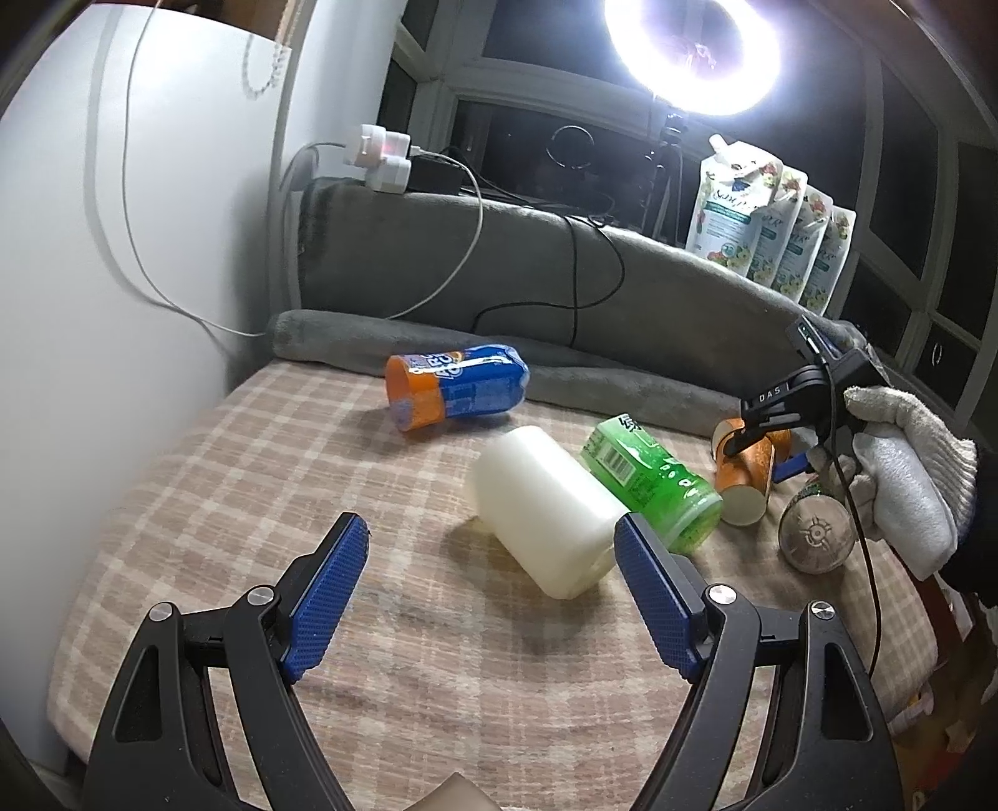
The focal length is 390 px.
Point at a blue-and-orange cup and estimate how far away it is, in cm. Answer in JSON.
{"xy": [456, 389], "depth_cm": 32.6}
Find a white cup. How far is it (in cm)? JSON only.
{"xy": [549, 512], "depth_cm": 20.8}
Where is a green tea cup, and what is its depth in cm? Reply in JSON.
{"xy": [649, 481], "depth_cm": 26.3}
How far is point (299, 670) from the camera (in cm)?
6.1
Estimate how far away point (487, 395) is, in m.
0.345
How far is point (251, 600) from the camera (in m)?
0.068
